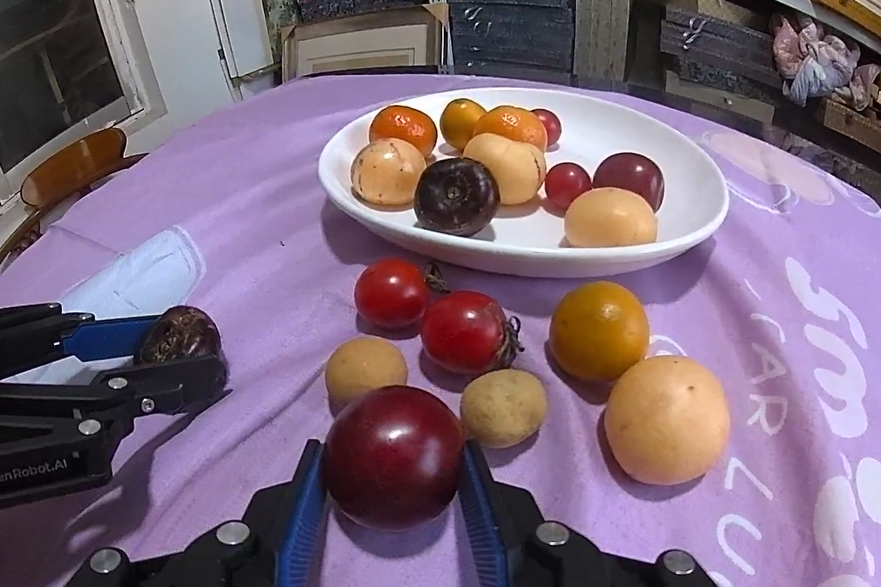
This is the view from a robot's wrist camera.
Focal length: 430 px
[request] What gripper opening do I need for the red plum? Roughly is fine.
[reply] Somewhere near 4 cm.
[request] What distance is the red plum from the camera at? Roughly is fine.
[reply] That's 10 cm.
